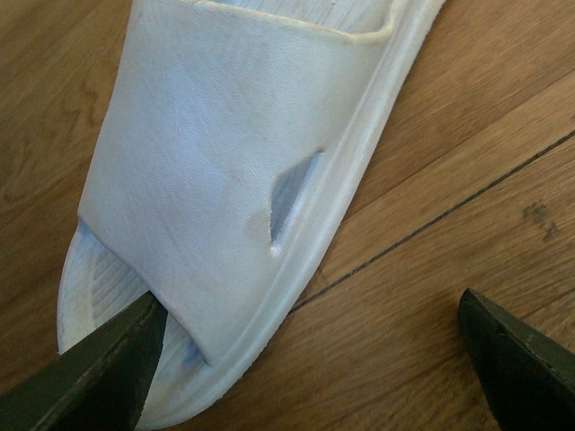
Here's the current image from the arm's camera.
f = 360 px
Is pixel [65, 15] further back in the scene than pixel [155, 118]?
yes
Does the wooden floor located at [432, 269] sit beyond the 6 centimeters mark from the camera?
yes
Depth to the pale blue slide sandal located at [225, 180], please. In centimeters, please.
approximately 9.3 centimeters
